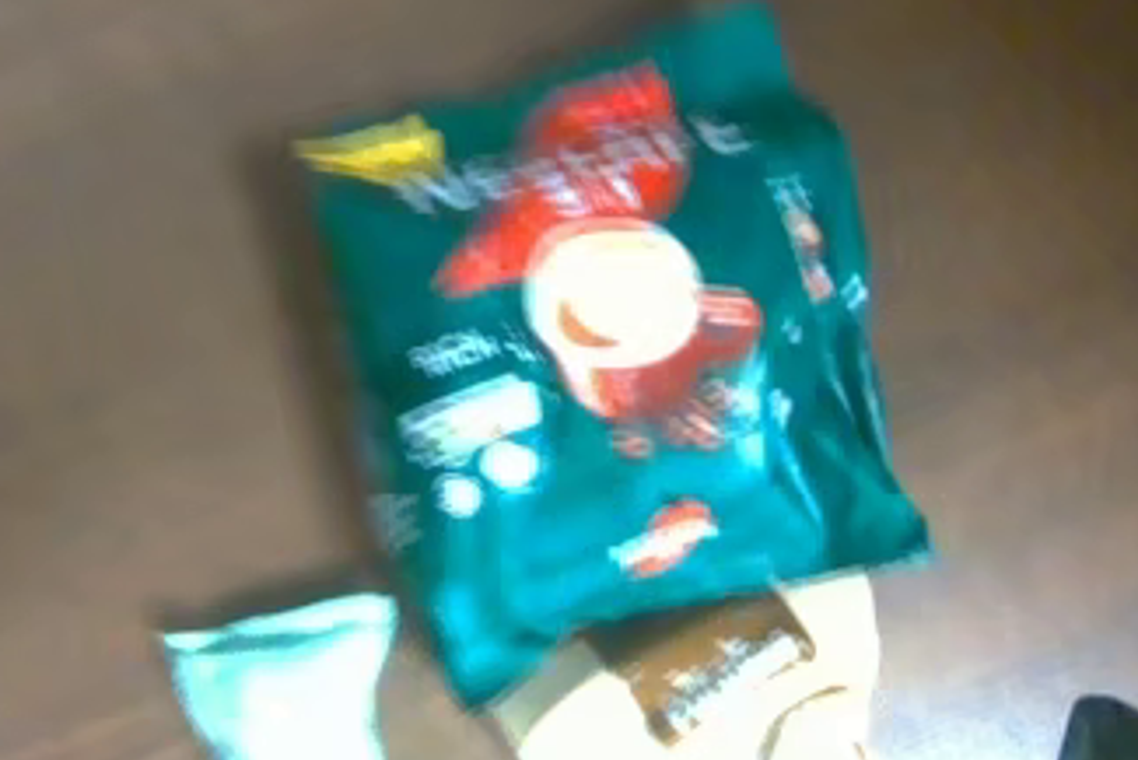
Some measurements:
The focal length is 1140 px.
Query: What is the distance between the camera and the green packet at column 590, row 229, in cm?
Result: The camera is 40.2 centimeters from the green packet at column 590, row 229.
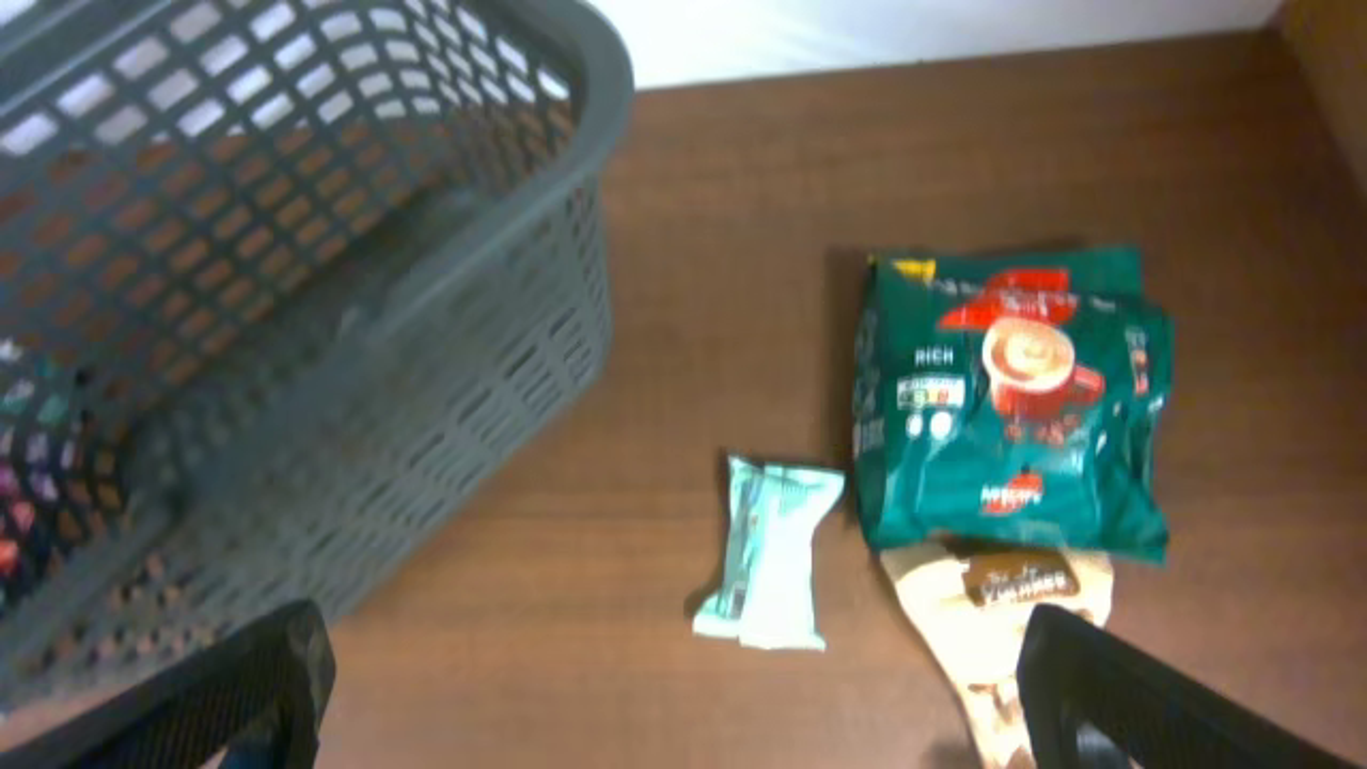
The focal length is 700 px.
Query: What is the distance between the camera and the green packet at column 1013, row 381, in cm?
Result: The camera is 44.2 centimeters from the green packet at column 1013, row 381.
